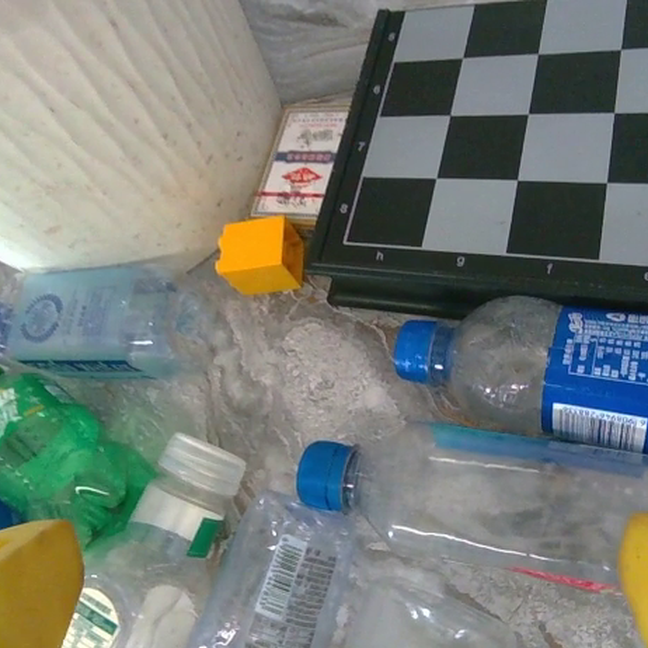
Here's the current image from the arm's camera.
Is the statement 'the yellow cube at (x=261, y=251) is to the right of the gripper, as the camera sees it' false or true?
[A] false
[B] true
[A] false
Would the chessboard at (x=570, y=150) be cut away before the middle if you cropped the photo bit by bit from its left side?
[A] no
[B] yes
[A] no
